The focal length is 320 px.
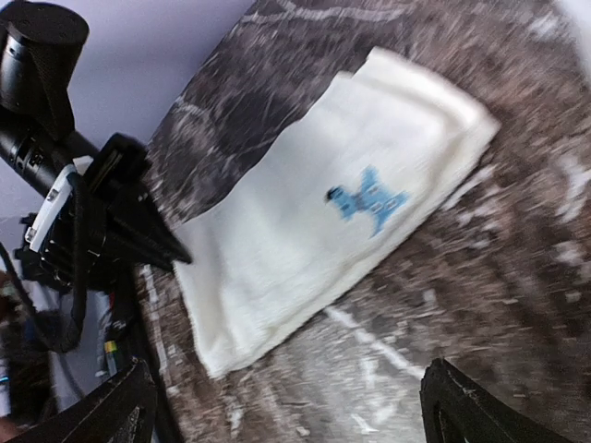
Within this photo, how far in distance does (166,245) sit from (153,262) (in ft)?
0.057

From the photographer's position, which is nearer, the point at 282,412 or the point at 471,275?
the point at 471,275

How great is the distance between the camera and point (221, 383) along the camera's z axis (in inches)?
9.44

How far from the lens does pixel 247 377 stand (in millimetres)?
223

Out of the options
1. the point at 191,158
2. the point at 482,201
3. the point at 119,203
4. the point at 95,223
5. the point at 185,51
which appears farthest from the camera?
the point at 185,51

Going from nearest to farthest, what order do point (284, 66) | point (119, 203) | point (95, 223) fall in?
point (95, 223), point (119, 203), point (284, 66)

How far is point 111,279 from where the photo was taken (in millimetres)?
384

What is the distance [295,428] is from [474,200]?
0.184 metres

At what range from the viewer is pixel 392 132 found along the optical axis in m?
0.171

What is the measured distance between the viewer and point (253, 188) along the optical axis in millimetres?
257

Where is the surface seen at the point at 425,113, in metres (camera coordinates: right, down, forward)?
(0.077, -0.060, 0.157)

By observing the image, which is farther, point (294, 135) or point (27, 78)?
point (294, 135)

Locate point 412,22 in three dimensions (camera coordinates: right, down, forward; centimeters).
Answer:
(10.1, -16.1, 20.6)

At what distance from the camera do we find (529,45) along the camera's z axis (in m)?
0.141

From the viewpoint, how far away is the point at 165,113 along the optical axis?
0.494 metres

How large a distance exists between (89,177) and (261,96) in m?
0.190

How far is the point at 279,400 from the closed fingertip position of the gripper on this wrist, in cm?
13.0

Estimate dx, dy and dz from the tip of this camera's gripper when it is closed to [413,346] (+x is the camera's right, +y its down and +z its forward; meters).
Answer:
(0.069, 0.016, 0.062)

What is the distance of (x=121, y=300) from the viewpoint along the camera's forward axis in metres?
0.380

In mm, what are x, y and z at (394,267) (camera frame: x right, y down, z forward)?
(63, 26, 176)

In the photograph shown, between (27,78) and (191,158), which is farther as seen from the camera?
(191,158)

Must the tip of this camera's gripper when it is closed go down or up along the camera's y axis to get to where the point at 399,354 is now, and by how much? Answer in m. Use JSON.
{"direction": "down", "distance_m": 0.022}

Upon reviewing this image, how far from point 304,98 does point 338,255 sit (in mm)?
152

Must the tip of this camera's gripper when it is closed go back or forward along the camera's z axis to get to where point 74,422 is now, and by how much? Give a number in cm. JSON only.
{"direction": "back", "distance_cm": 4.0}

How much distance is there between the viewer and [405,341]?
0.522 ft

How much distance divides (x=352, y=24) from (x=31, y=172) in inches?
11.45

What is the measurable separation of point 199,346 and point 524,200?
0.239 m
